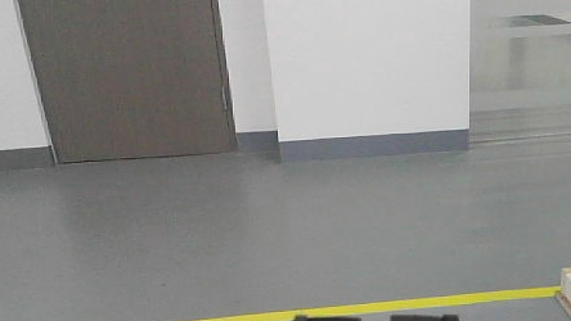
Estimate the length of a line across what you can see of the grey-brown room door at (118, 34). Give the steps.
Actual span ≈ 89.5 cm
Edge pixels: (28, 46), (218, 21)
Span in pixels = √((218 − 28)² + (46 − 21)²) = 192 px
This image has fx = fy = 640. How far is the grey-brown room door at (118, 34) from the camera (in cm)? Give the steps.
Distance = focal length × actual span ÷ span in pixels = 640 × 89.5 ÷ 192 = 298.3 cm
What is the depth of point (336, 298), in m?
1.90
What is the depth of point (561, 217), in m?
2.37
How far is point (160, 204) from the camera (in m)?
2.69
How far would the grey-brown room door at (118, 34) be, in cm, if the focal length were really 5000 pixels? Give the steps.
Distance = focal length × actual span ÷ span in pixels = 5000 × 89.5 ÷ 192 = 2330.7 cm
